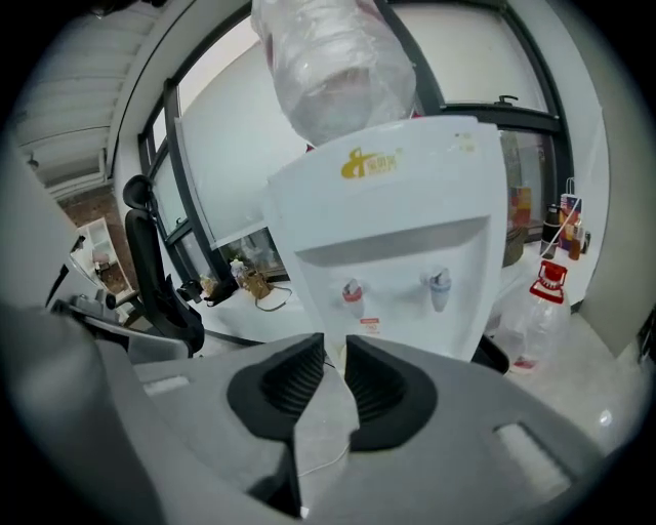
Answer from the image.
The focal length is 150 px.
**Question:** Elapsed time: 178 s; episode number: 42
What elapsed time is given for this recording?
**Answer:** 178 s

**Question:** I'm wondering how far point 379,226 is from the blue tap at 438,287. Tell me briefly.
**Answer:** They're about 0.097 meters apart.

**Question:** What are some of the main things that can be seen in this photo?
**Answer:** Water dispenser, large plastic bottles, office chair, windows, gripper

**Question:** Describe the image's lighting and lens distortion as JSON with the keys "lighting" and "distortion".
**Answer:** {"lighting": "bright indoor", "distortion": "strong fisheye"}

**Question:** I want to know how far the red tap at 353,298 is from the camera. Tell me briefly.
**Answer:** Looks like 0.192 meters.

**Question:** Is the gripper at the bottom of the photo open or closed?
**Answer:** The gripper is open, with a gap between its two black fingers.

**Question:** What's the distance from my viewpoint to point 195,297? Tell me briefly.
**Answer:** Roughly 1.117 meters from the viewpoint.

